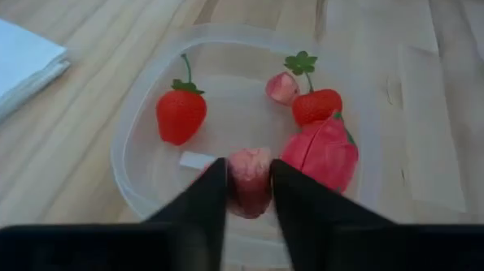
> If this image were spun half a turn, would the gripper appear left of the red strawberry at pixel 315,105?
No.
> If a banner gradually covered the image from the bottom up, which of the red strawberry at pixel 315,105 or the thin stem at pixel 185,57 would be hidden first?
The red strawberry.
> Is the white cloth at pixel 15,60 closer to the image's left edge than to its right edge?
Yes.
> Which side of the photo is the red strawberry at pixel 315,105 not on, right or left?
Left.
